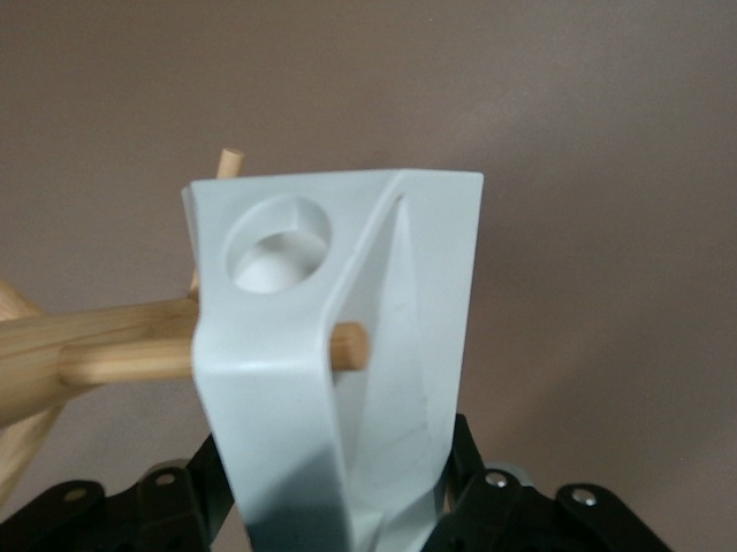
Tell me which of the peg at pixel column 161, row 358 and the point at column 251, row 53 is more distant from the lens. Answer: The point at column 251, row 53.
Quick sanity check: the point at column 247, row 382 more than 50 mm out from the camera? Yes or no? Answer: Yes.
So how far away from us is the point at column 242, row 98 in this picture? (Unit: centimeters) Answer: Around 36.4 cm.
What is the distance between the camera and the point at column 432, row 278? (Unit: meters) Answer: Around 0.124 m.
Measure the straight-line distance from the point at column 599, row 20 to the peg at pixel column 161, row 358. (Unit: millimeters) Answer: Around 442 mm.
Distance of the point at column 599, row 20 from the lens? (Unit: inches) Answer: Around 14.9 in.
